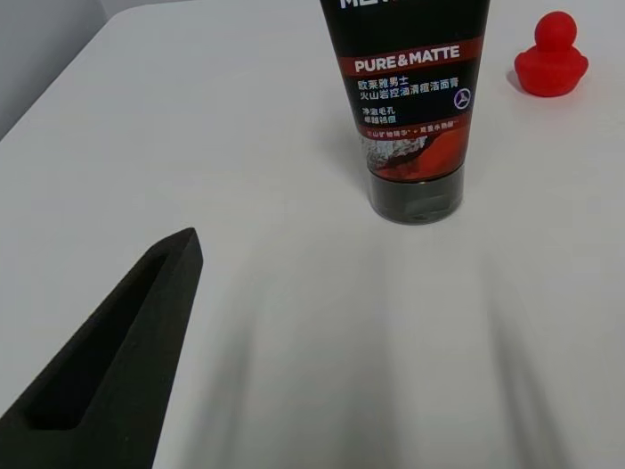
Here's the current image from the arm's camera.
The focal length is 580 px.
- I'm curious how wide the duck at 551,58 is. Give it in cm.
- about 3.7 cm
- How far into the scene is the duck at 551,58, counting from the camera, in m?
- about 0.359 m
